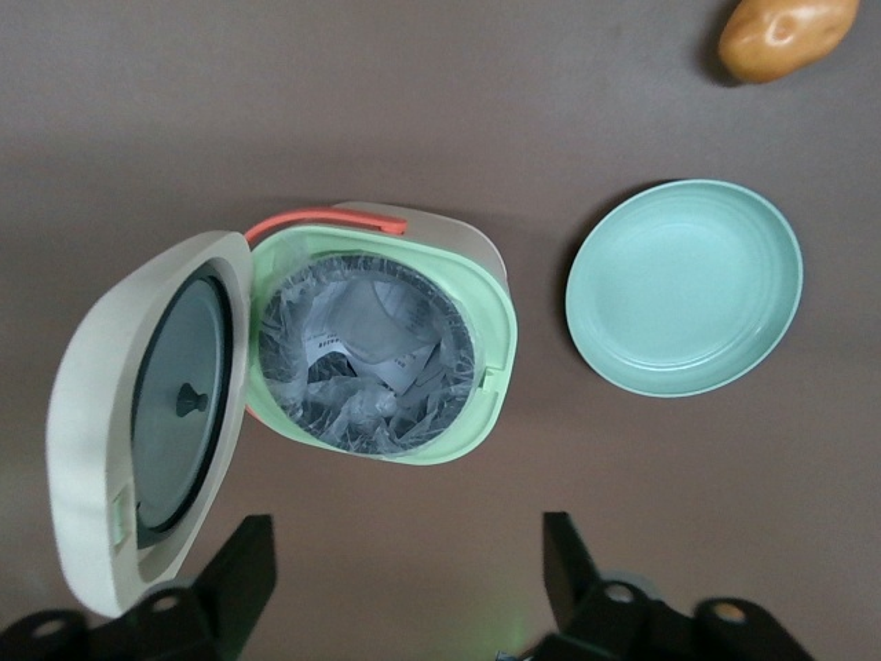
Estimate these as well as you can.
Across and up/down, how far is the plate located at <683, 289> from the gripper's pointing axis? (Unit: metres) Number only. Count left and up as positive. (-0.222, 0.049)
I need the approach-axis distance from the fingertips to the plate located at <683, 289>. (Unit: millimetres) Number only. 333
